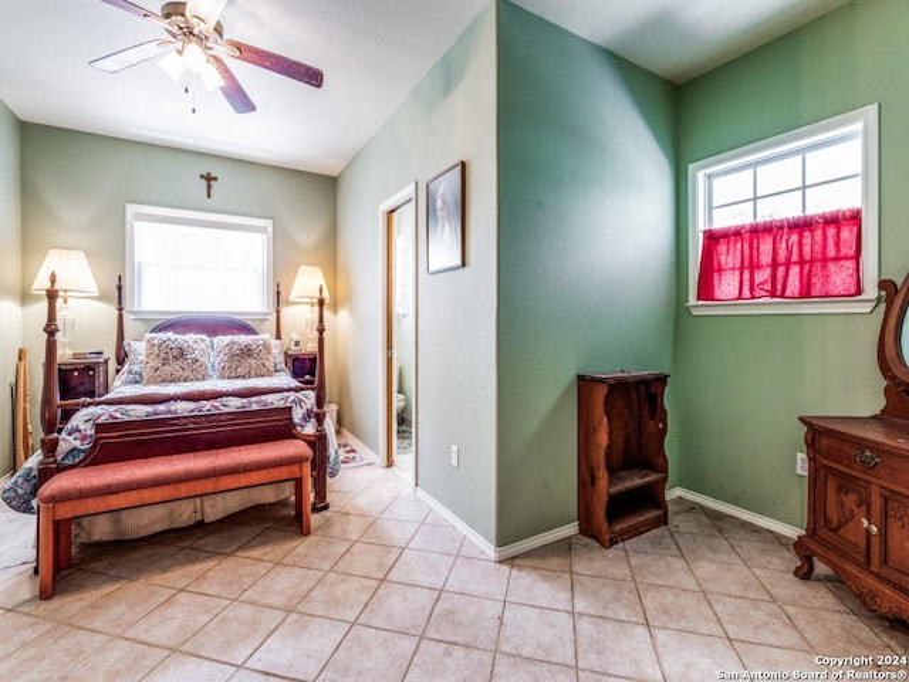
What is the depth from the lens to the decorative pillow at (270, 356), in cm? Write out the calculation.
Edges: (266, 334), (274, 374)
True size parallel to the image plane ≈ 37.2 cm
Size in the image = √((274 − 266)² + (374 − 334)²) = 41 px
Focal length ≈ 420 px
Depth = focal length × true size / size in the image = 420 × 37.2 / 41 = 381.1 cm
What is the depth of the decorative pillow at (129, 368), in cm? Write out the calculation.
Edges: (130, 340), (126, 386)
True size parallel to the image plane ≈ 35.8 cm
Size in the image = √((130 − 126)² + (386 − 340)²) = 46 px
Depth = focal length × true size / size in the image = 420 × 35.8 / 46 = 326.9 cm
